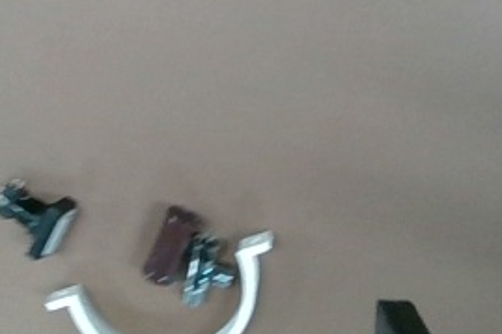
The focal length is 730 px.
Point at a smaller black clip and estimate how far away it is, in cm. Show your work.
Pixel: (38, 213)
Opposite edges: (6, 183), (62, 238)
Apparent size = √((62 - 6)² + (238 - 183)²) = 78 px
Physical size ≈ 6.8 cm
Depth = focal length · physical size / apparent size = 730 · 6.8 / 78 = 63.6 cm
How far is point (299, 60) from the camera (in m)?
0.580
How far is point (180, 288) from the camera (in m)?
0.624
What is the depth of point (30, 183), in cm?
62.0
